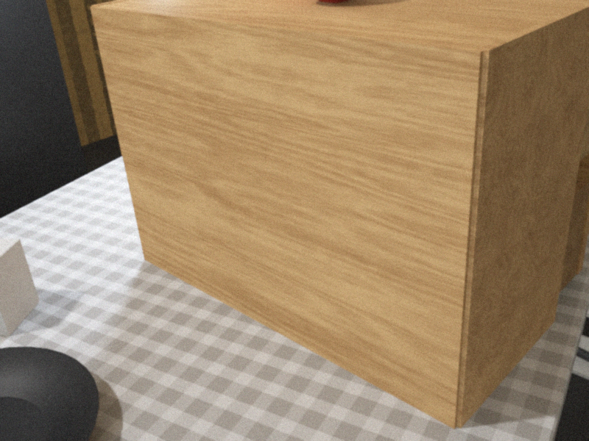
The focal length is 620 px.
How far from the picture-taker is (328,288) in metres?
0.533

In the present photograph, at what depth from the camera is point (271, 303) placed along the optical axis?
0.604 meters

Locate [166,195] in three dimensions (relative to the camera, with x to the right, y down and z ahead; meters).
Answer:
(-0.136, -0.026, 0.662)

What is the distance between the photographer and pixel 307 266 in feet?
1.776

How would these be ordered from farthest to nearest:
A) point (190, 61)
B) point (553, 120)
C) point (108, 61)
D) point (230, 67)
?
point (108, 61) → point (190, 61) → point (230, 67) → point (553, 120)

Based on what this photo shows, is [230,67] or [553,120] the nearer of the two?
[553,120]

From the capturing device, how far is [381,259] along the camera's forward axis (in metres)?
0.475

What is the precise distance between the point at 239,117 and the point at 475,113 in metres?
0.220

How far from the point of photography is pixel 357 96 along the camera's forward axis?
429 millimetres

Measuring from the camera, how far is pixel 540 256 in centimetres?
51.7

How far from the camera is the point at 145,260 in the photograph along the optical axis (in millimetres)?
757

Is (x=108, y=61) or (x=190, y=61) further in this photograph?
(x=108, y=61)

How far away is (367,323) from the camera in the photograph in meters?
0.515

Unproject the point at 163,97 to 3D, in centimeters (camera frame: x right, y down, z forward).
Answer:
(-12.5, -11.7, 59.4)

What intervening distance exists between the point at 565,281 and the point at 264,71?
37.8 centimetres

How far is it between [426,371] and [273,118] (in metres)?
0.233

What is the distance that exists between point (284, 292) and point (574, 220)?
28.7 cm

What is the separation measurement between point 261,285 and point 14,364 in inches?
9.41

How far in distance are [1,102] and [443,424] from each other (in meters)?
0.868

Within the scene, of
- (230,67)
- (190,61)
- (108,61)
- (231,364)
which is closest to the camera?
(230,67)

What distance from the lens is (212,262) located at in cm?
65.0

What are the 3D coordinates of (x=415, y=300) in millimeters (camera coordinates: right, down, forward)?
(91, 60, 467)

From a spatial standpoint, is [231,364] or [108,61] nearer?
[231,364]
